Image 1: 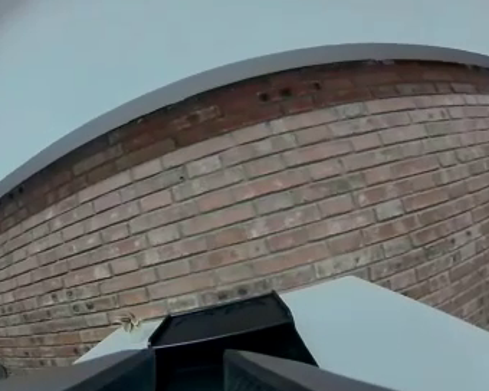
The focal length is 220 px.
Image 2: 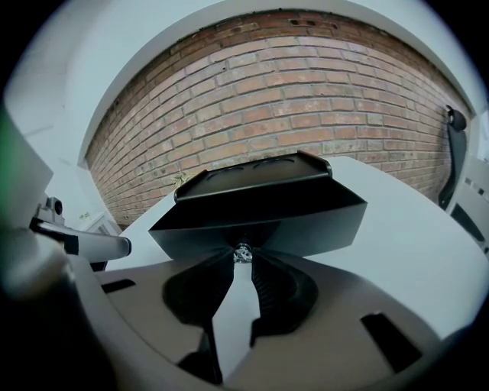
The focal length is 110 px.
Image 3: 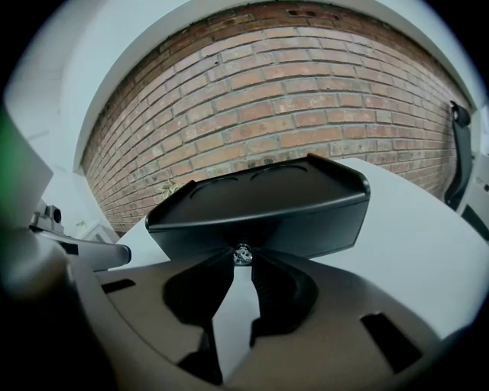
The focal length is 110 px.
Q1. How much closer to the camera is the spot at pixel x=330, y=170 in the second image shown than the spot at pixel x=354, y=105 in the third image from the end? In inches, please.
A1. 23.8

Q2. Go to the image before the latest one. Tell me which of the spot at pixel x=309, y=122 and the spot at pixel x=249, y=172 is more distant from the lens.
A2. spot at pixel x=309, y=122

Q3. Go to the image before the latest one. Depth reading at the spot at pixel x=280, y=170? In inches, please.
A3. 6.4

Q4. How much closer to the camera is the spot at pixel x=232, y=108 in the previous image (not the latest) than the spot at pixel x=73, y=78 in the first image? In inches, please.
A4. 8.3

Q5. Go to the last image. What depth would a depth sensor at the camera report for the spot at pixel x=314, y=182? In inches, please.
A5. 4.8

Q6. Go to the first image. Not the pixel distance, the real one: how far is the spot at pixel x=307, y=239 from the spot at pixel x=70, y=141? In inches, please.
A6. 32.6

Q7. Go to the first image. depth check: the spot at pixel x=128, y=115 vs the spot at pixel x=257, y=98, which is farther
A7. spot at pixel x=257, y=98

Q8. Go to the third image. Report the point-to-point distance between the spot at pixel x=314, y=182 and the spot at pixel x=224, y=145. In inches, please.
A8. 13.9

